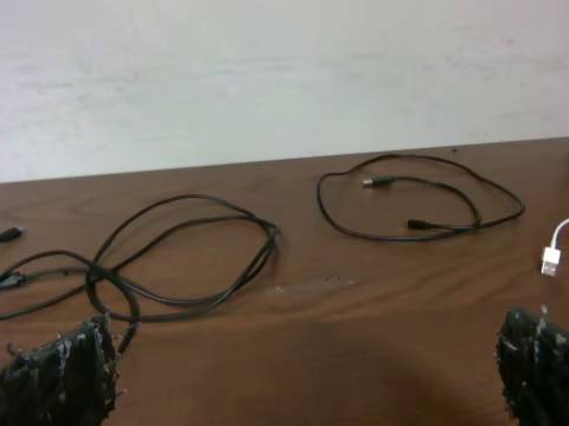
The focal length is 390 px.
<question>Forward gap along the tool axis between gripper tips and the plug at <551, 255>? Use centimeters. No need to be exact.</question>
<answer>approximately 24 cm</answer>
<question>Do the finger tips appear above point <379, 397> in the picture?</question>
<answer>yes</answer>
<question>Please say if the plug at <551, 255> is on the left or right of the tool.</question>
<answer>right</answer>
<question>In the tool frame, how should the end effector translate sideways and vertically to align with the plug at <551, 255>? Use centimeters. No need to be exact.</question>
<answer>right 24 cm, then down 12 cm</answer>
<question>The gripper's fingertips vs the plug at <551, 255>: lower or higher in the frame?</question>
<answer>lower</answer>
